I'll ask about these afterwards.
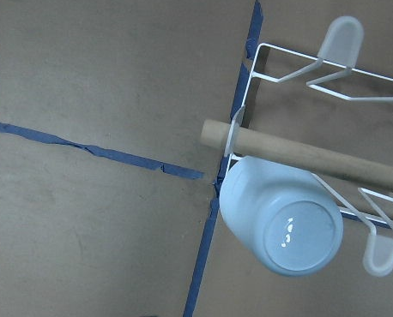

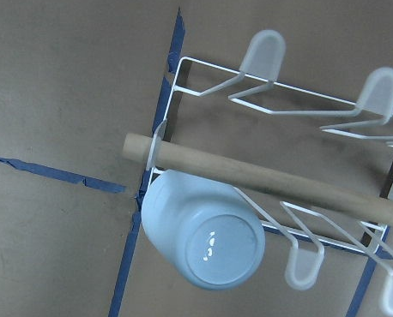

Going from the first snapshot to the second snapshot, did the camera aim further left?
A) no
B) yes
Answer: A
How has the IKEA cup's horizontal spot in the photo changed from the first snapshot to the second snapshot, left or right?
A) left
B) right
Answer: A
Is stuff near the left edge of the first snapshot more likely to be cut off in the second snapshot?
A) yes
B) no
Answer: A
